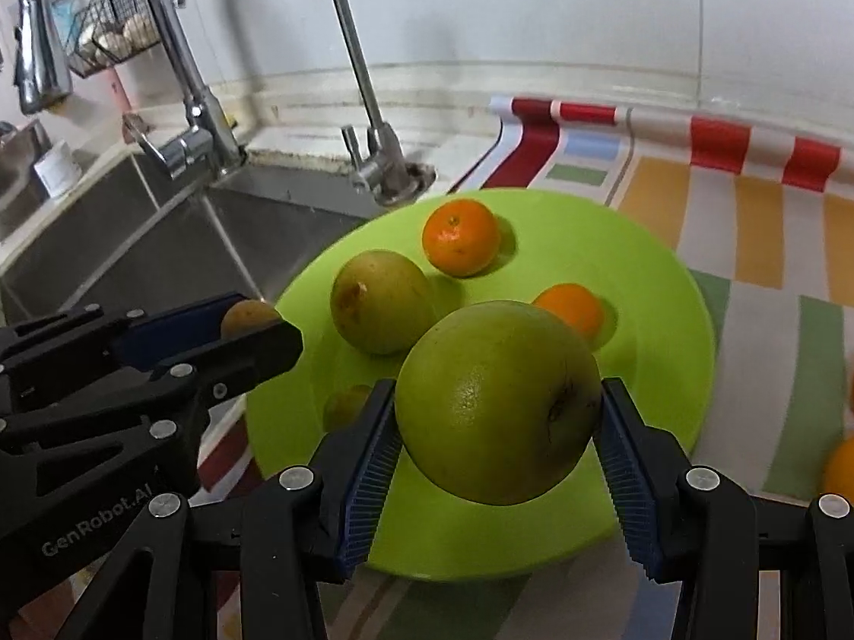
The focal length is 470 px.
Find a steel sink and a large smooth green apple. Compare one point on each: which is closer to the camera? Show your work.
Steel sink: at (133, 242), depth ≈ 41.7 cm
Large smooth green apple: at (497, 402), depth ≈ 8.8 cm
Comparison: 8.8 < 41.7
Closer: large smooth green apple
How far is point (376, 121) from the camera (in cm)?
33.3
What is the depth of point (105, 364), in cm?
12.7
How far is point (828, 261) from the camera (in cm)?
22.9
